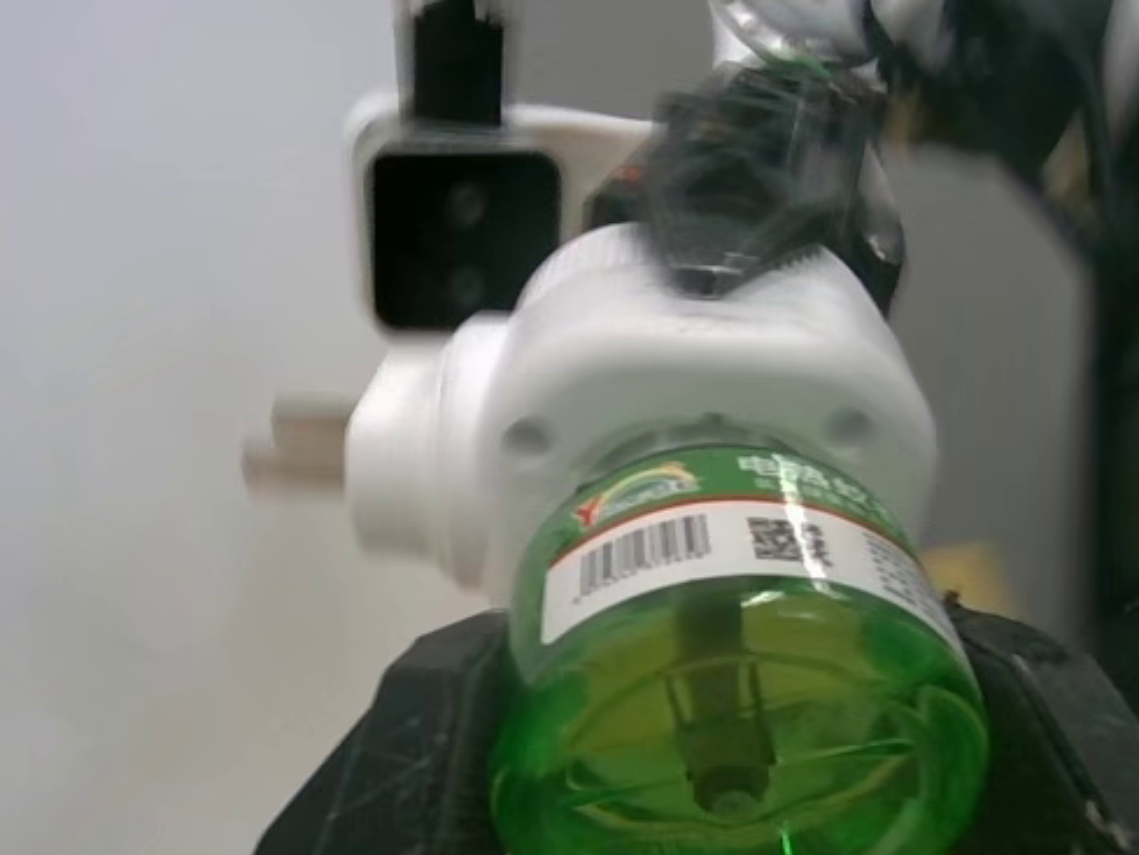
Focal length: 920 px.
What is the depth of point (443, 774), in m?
0.07
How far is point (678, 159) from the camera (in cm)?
11.0
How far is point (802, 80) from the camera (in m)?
0.12
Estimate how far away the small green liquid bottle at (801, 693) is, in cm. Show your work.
Physical span ≈ 3.6 cm
Edges: (522, 693), (977, 693)
Apparent span = 977 - 522 = 455 px
Depth = focal length × physical span / apparent span = 920 × 3.6 / 455 = 7.3 cm
